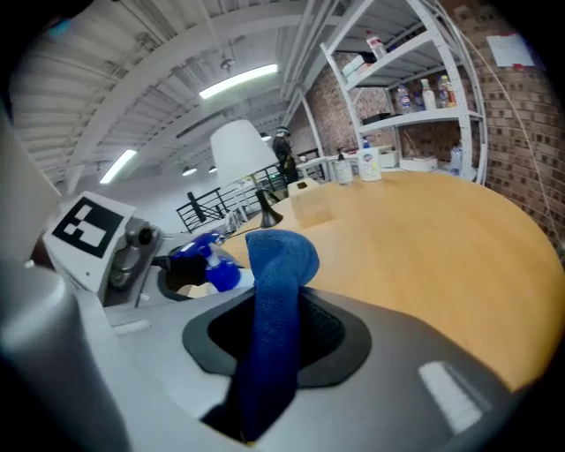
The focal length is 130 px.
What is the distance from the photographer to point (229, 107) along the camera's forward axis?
98.04 inches

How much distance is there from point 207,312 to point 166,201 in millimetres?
4987

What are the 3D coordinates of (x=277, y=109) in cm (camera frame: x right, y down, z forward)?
(-9.8, -349.6, 344.6)

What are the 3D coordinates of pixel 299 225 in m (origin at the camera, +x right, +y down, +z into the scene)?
(0.059, 0.011, 0.411)

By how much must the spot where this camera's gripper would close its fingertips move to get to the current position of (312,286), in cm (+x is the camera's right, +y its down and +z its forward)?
(6.1, 5.6, 10.3)

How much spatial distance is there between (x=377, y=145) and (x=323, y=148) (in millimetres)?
1646

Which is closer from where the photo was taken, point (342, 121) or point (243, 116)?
point (342, 121)

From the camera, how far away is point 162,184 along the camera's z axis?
339.7 cm

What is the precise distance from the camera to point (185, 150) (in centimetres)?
340.7

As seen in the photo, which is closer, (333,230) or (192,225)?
(333,230)

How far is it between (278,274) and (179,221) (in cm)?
488.4

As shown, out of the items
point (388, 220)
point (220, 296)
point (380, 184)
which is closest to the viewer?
point (220, 296)

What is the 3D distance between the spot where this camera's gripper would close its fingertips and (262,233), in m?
0.04

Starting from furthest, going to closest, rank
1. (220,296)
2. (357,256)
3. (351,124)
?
1. (351,124)
2. (357,256)
3. (220,296)

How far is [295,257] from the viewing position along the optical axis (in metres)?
0.10

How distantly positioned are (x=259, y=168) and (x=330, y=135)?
9.026 feet

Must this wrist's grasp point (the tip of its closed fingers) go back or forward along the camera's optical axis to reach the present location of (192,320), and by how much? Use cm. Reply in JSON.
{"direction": "back", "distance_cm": 5.7}

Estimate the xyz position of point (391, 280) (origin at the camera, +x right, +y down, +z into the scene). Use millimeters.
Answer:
(166, 88, 157)

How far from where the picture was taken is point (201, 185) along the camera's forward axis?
407.0 cm

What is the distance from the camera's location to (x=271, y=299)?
7.7 cm

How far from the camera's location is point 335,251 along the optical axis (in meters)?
0.26

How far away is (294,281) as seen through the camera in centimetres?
8.8

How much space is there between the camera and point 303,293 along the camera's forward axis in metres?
0.08

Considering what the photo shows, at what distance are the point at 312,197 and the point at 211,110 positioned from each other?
3.38m

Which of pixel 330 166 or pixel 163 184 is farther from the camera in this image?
pixel 163 184

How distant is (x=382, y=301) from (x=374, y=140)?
81.73 inches

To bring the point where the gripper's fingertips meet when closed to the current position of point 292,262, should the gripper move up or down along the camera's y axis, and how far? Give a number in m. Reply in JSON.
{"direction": "up", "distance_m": 0.023}
